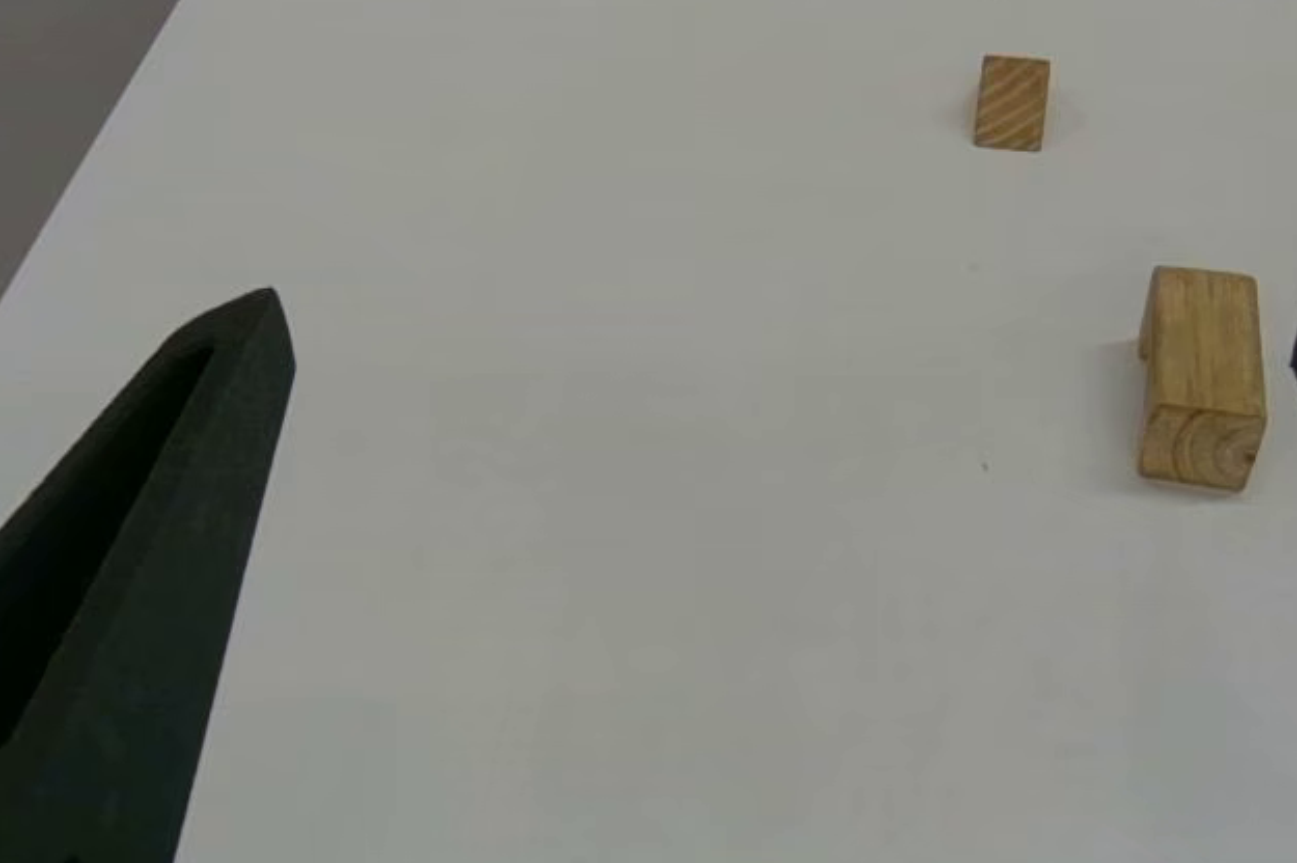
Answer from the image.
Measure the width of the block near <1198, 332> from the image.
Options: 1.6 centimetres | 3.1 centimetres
3.1 centimetres
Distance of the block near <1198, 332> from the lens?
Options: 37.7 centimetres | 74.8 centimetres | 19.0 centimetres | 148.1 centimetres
37.7 centimetres
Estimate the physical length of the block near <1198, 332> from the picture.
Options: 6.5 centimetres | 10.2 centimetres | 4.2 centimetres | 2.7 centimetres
6.5 centimetres
